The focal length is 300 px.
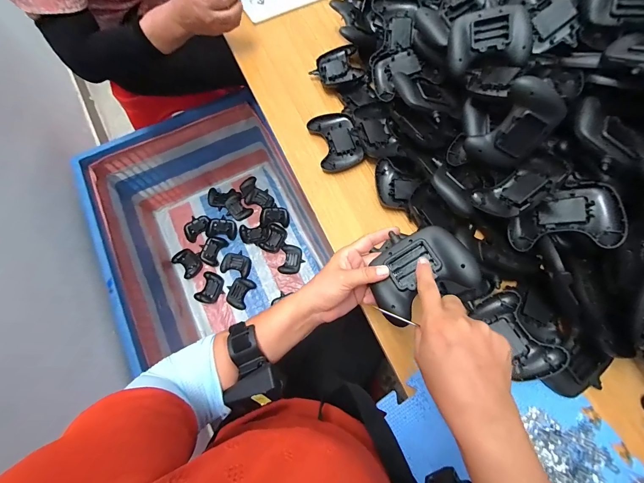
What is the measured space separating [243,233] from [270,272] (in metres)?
0.207

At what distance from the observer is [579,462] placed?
0.409 meters

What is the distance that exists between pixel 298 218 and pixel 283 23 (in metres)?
0.740

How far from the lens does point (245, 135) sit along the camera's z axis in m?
1.178

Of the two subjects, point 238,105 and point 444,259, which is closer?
point 444,259

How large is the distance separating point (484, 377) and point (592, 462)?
1.127 ft

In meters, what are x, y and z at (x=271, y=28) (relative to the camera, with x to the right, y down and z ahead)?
(-0.116, -0.493, 0.689)

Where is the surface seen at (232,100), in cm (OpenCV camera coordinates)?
(-30.9, -48.8, 102.8)

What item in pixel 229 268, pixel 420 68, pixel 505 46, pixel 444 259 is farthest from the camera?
pixel 229 268

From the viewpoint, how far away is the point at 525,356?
429 mm

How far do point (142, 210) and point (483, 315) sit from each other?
4.077ft

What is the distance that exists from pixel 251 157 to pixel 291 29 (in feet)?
2.179

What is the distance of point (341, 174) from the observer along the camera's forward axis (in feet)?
1.837

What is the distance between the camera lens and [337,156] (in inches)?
22.11

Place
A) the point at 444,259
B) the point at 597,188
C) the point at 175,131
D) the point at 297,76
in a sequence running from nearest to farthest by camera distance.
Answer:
the point at 444,259 < the point at 597,188 < the point at 297,76 < the point at 175,131

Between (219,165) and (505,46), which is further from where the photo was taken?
(219,165)

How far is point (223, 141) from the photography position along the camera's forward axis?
115.3cm

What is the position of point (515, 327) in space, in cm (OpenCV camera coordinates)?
(29.0, 13.0, 44.6)

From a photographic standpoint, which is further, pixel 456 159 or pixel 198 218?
pixel 198 218

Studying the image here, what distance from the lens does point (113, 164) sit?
3.266 feet

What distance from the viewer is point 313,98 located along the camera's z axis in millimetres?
633

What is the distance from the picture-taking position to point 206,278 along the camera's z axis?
120.9cm

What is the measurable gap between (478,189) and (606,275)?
0.204m
